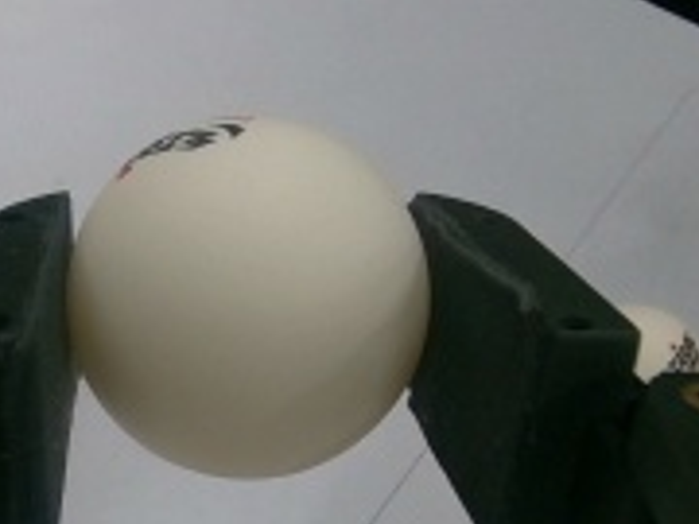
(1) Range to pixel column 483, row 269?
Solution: 3.8 in
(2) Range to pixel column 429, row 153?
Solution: 14.0 in
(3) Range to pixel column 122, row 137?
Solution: 12.3 in
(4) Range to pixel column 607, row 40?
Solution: 18.0 in
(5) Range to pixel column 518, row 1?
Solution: 18.2 in
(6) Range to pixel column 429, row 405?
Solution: 4.2 in
